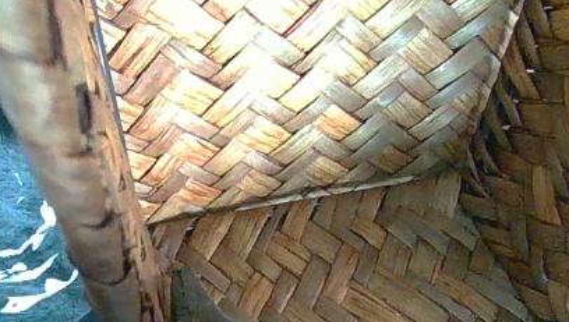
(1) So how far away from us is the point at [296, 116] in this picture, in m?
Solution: It's roughly 0.16 m from the lens.
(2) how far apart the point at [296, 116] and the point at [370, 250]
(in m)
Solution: Around 0.05 m, point to point.
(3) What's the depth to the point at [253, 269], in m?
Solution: Roughly 0.17 m.
